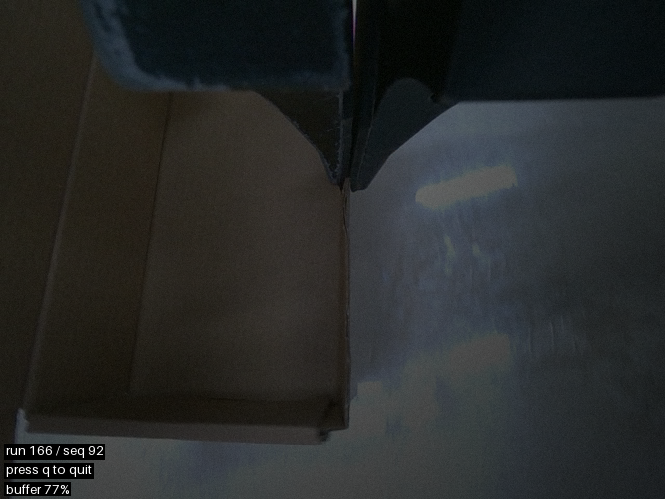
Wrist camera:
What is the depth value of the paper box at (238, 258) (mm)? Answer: 178
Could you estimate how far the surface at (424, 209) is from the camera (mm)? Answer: 177
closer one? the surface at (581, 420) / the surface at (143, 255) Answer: surface at (581, 420)
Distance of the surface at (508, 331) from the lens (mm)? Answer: 161
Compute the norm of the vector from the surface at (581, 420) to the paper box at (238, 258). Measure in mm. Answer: 150
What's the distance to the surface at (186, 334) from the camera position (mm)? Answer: 172
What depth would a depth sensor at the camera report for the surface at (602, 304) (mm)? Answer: 160
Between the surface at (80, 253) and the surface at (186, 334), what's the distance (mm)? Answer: 52
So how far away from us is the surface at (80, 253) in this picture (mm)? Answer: 150
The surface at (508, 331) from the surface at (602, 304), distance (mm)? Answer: 39
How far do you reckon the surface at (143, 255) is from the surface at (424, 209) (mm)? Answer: 128
